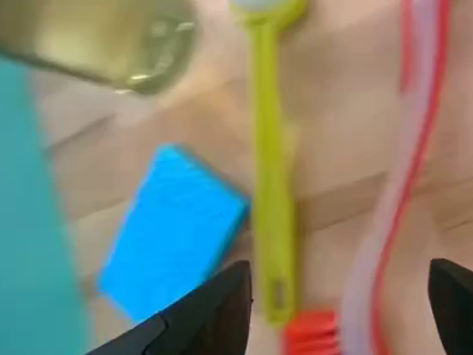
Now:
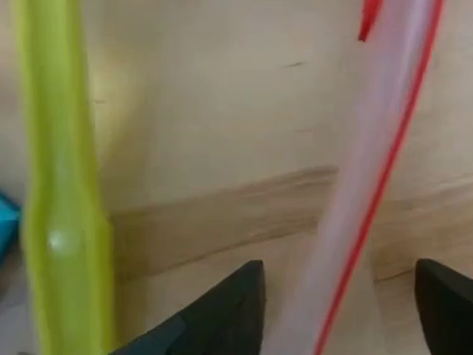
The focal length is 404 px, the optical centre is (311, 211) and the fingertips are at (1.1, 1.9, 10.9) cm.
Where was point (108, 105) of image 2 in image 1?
[290, 143]
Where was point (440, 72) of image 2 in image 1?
[467, 103]
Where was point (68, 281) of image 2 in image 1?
[273, 238]
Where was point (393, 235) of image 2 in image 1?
[447, 202]
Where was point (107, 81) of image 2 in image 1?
[289, 131]
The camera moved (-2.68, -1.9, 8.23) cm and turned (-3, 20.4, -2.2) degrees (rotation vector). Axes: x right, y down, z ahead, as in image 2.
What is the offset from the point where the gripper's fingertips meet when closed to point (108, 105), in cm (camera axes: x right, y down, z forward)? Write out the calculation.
Match in image 1: (290, 143)
Lens distortion: small
Corrected for the turn = (290, 143) rotated by (3, -20.4, 2.2) degrees = (139, 110)
Disparity in x = 139 - 108 = 31 px
Pixels from centre = 139 - 311 = -172 px
Depth = (focal length · move right - pixels from centre · move ahead) / disparity = (404 · (-2.68) - (-172) · 8.23) / 31 = (-1082.72 - (-1415.56)) / 31 = 332.84 / 31 = 10.7 cm
Right of the camera = (x - centre x) · depth / focal length = (108 - 311) · 10.7 / 404 = -5.4 cm
Down from the camera = (y - centre y) · depth / focal length = (105 - 211) · 10.7 / 404 = -2.8 cm
From the fingertips = (right, down, depth) - fingertips = (-5.4, -2.8, 10.7) - (1.1, 1.9, 10.9) = (-6.5, -4.7, -0.2) cm
Between the fingers? no
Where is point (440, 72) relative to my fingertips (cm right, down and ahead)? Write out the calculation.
Match in image 1: (467, 103)
Lens distortion: small
Corrected for the turn = (467, 103) rotated by (3, -20.4, 2.2) degrees = (321, 91)
Disparity in x = 321 - 440 = -119 px
Pixels from centre = 321 - 311 = 10 px
Depth = (focal length · move right - pixels from centre · move ahead) / disparity = (404 · (-2.68) - 10 · 8.23) / (-119) = (-1082.72 - 82.3) / (-119) = -1165.02 / (-119) = 9.8 cm
Right of the camera = (x - centre x) · depth / focal length = (440 - 311) · 9.8 / 404 = 3.1 cm
Down from the camera = (y - centre y) · depth / focal length = (72 - 211) · 9.8 / 404 = -3.4 cm
From the fingertips = (right, down, depth) - fingertips = (3.1, -3.4, 9.8) - (1.1, 1.9, 10.9) = (2.0, -5.3, -1.1) cm
Between the fingers? no
